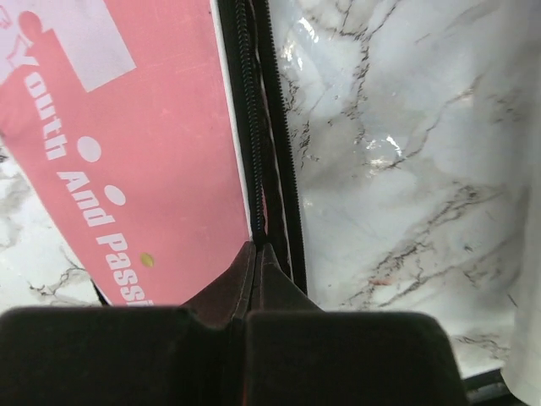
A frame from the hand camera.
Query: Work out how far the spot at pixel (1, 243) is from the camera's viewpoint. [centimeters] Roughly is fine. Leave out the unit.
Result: 24
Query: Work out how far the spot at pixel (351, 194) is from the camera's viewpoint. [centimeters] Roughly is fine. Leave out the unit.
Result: 17
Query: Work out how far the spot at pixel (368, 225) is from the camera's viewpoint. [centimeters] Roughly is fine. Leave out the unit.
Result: 18
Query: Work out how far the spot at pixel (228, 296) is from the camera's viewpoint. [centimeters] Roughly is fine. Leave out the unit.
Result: 9
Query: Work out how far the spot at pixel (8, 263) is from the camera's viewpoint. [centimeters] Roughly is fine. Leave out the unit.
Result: 25
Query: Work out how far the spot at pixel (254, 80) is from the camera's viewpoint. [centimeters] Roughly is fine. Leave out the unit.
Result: 14
